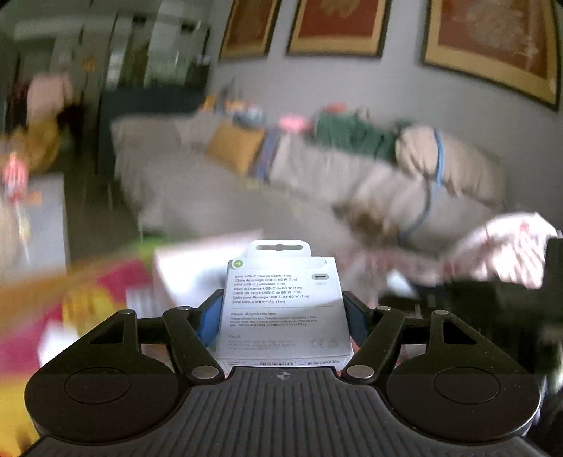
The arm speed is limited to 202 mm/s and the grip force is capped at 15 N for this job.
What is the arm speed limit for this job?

202 mm/s

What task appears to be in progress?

Holding or moving a gripped item.

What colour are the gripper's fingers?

The gripper's fingers are black.

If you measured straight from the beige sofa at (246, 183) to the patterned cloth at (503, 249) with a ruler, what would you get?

approx. 43.3 inches

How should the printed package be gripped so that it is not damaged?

Gently, by its sides, without crushing it.

